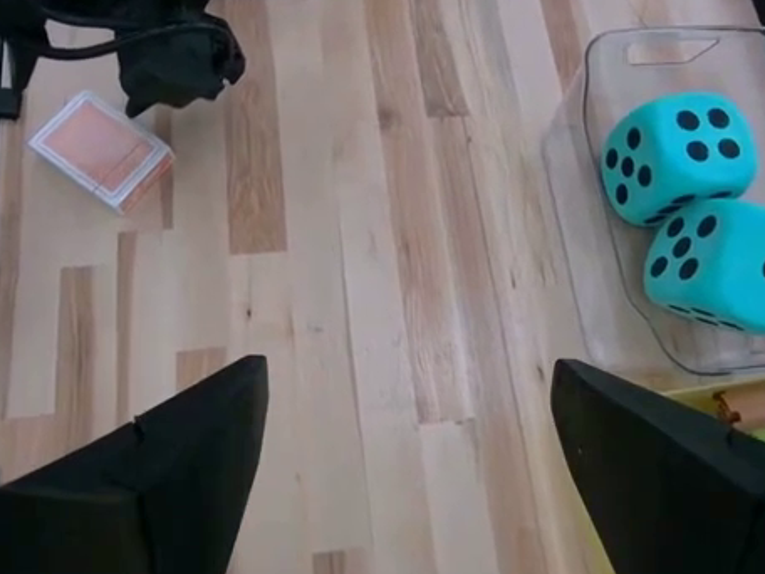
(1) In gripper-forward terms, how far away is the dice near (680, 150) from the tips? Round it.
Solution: 12in.
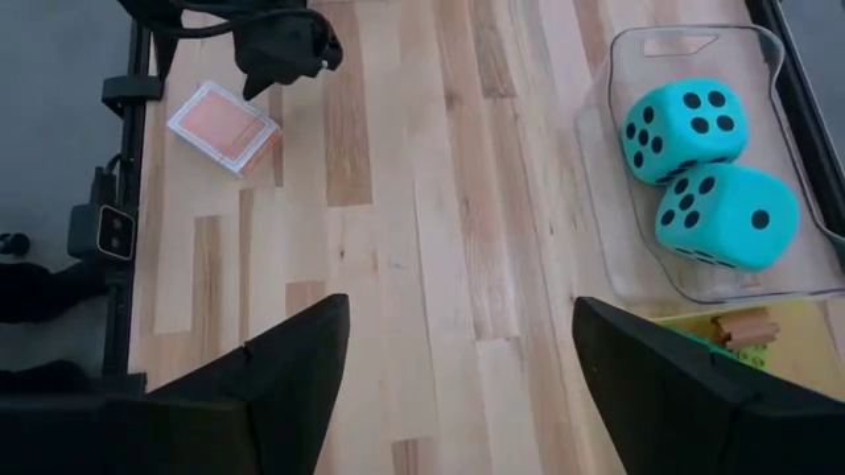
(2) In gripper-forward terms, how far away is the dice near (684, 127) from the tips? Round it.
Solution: 12in.
